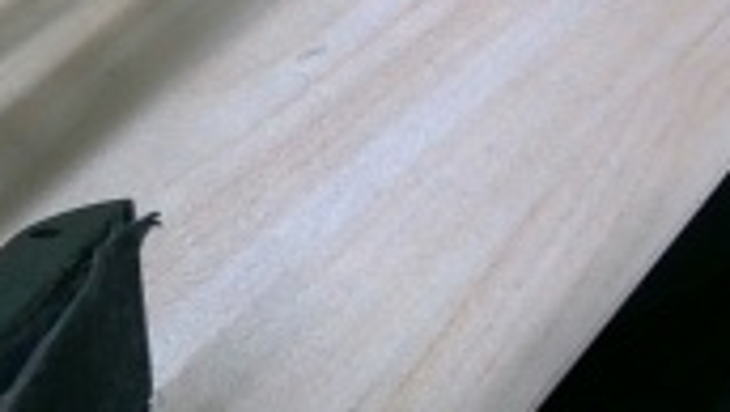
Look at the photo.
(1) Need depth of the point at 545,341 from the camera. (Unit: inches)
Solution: Around 4.9 in
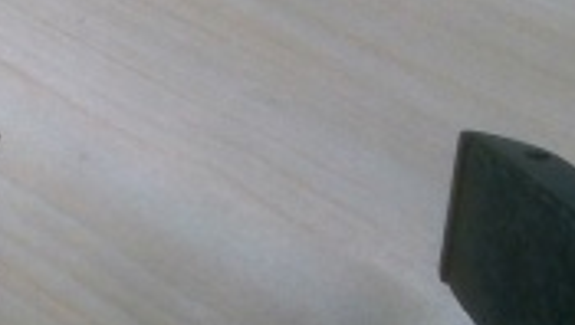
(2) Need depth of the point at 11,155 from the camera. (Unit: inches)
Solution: Around 5.2 in
